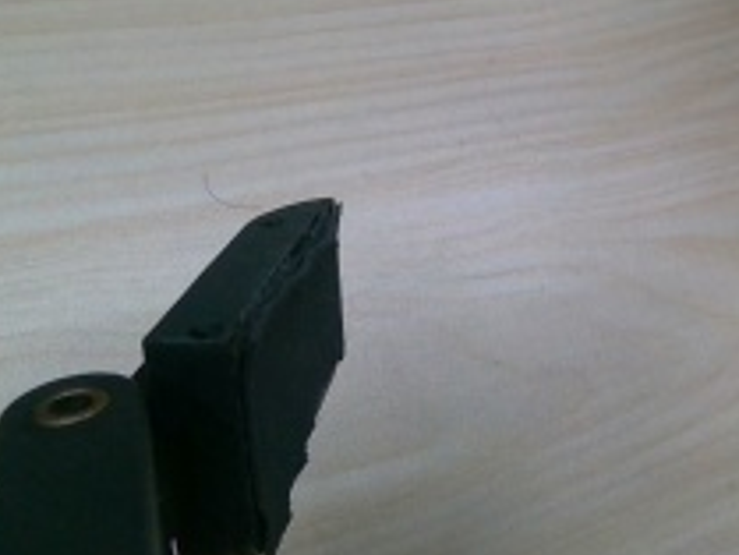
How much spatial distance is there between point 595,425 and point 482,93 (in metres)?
0.082

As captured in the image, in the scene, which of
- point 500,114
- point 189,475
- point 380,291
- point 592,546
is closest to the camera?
point 189,475

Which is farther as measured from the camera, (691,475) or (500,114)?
(500,114)

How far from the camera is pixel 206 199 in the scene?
16.6 cm

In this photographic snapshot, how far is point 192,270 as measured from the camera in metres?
0.159

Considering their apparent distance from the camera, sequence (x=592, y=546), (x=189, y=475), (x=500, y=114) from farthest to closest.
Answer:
(x=500, y=114) → (x=592, y=546) → (x=189, y=475)

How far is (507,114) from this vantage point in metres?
0.177

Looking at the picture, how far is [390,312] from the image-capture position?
15.5 centimetres

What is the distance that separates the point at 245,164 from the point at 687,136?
10.4 centimetres

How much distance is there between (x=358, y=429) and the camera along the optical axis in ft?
0.476

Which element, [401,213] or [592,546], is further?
[401,213]

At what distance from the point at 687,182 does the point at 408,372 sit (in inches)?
3.17

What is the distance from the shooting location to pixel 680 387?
5.83 inches

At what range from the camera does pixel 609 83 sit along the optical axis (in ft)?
0.599

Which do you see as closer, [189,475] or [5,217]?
[189,475]

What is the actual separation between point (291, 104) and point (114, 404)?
11.8 cm

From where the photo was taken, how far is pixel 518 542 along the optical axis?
136 mm

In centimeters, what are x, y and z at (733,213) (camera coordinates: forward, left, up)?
(16.6, -8.4, 1.4)

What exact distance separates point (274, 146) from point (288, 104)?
1.2 centimetres

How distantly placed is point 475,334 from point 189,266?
0.058m

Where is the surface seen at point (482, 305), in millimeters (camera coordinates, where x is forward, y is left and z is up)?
(156, -23, -6)

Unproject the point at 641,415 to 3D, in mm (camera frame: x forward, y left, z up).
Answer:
(146, -53, -27)

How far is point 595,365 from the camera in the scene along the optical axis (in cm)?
15.0
